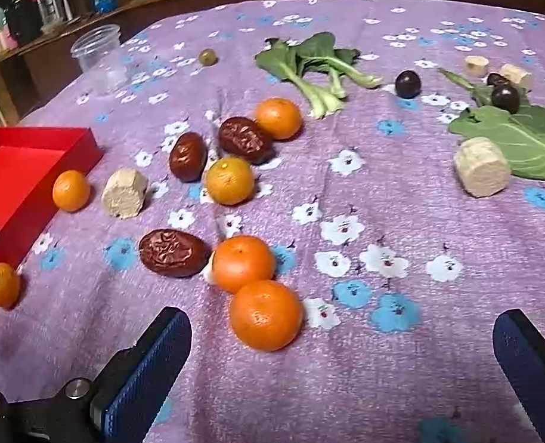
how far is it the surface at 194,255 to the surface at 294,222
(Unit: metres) 0.068
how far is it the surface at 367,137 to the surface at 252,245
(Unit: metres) 0.145
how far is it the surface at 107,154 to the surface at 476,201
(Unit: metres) 0.336
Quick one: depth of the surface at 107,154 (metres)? 0.344
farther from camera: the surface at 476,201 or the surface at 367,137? surface at 367,137
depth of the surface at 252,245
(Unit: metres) 0.195
